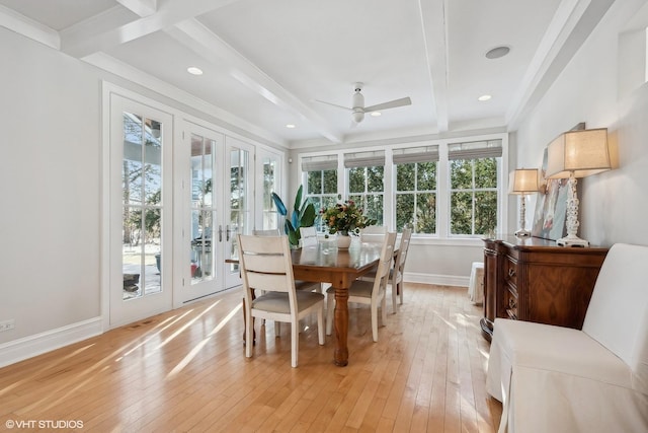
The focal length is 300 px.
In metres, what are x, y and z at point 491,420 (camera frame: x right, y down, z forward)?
(0.93, 1.13, 1.69)

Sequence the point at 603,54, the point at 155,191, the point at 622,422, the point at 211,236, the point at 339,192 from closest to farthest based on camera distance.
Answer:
the point at 622,422
the point at 603,54
the point at 155,191
the point at 211,236
the point at 339,192

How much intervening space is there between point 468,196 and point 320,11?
390 centimetres

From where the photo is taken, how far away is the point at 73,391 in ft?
6.40

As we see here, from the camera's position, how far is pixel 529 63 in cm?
310

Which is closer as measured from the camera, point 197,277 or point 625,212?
point 625,212

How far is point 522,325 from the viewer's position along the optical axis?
5.90 ft

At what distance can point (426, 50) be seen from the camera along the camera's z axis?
104 inches

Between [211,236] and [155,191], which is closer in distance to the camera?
[155,191]

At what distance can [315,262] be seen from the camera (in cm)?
250

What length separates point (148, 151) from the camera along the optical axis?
3.47 meters

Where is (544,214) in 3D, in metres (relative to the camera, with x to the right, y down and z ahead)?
(2.13, -0.02, 2.94)

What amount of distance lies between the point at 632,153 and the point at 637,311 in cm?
100

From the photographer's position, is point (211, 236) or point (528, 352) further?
point (211, 236)

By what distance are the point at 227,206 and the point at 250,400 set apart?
3172 millimetres

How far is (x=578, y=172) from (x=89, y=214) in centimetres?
415

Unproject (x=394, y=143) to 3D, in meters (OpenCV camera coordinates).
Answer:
(1.27, -1.32, 5.50)

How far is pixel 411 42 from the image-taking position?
2.75 metres

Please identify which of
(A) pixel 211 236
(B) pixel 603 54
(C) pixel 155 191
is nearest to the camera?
(B) pixel 603 54

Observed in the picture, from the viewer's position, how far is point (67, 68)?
8.93ft

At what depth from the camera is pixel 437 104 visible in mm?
3838

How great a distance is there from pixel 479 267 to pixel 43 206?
464 centimetres

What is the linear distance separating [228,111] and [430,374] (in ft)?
13.7
